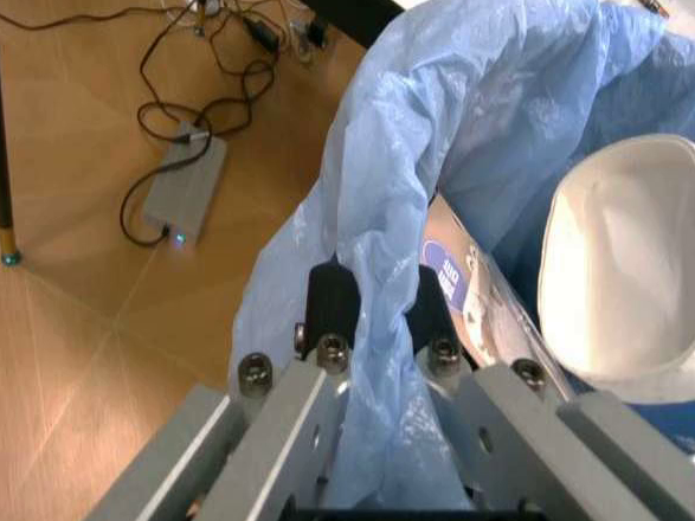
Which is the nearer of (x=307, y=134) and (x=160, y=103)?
(x=160, y=103)

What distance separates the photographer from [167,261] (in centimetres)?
92.8

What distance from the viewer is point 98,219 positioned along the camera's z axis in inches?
35.35

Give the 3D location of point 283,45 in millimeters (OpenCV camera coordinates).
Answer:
(-233, -586, 1383)

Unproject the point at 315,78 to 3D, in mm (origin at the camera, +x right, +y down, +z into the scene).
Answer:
(-116, -494, 1385)

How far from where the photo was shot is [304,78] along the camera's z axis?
136.2cm

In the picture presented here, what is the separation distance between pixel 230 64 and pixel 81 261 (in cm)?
66.7

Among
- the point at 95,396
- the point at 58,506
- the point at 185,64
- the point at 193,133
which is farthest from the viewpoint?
the point at 185,64

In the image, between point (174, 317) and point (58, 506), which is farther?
point (174, 317)

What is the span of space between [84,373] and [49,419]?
8.3cm

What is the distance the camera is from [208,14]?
49.93 inches

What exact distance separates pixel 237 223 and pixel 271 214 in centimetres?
10.2

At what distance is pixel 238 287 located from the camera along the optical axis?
0.973 metres

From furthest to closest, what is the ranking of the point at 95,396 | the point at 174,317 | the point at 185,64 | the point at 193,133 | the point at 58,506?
the point at 185,64, the point at 193,133, the point at 174,317, the point at 95,396, the point at 58,506

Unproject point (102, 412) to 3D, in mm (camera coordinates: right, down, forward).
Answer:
(-498, 231, 763)

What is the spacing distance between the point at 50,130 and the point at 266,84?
622 mm

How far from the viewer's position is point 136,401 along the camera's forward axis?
0.794m

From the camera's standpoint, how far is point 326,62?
1.444 metres

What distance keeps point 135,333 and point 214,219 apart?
0.968ft

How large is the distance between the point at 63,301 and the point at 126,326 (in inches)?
5.20

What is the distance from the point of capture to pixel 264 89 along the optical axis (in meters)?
1.267

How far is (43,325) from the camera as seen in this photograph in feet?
2.545

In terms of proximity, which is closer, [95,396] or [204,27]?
[95,396]
